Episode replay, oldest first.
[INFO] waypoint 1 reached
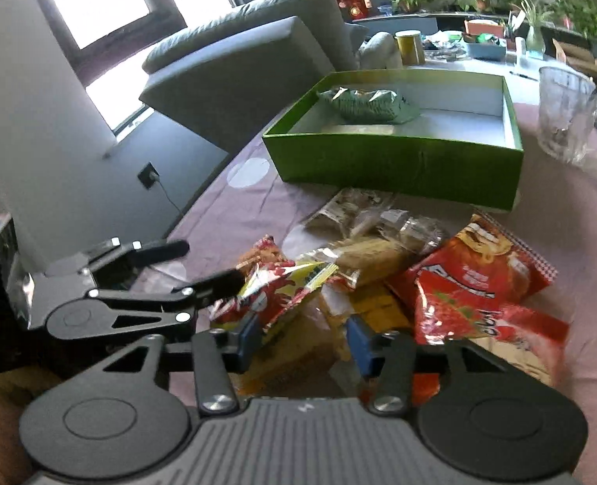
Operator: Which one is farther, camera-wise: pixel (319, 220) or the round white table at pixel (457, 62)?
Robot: the round white table at pixel (457, 62)
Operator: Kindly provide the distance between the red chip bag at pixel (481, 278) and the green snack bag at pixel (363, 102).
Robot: approximately 26.7 centimetres
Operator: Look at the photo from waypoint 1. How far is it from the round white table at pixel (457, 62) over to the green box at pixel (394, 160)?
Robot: approximately 82.2 centimetres
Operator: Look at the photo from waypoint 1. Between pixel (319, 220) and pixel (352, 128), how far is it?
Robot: approximately 14.9 centimetres
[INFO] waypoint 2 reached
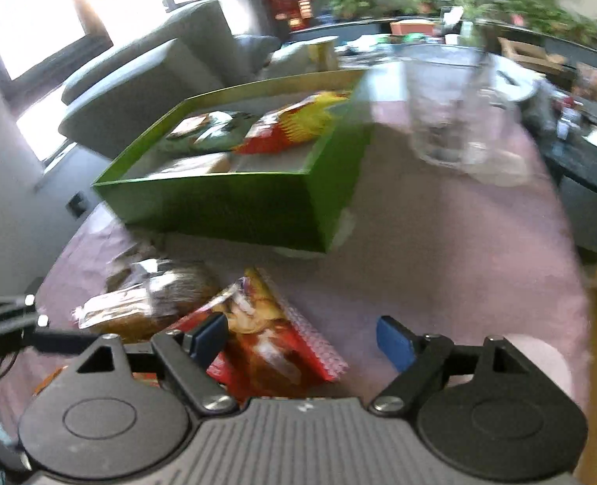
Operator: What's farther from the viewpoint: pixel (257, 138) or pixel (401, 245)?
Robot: pixel (257, 138)
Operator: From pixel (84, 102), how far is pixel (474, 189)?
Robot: approximately 77.9 centimetres
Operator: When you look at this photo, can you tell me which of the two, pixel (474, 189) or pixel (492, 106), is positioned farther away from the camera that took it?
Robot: pixel (474, 189)
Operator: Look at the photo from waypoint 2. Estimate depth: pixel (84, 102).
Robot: approximately 49.7 centimetres
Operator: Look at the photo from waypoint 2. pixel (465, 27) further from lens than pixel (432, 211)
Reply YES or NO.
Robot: YES
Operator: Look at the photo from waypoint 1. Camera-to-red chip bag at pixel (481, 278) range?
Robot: approximately 16.6 centimetres
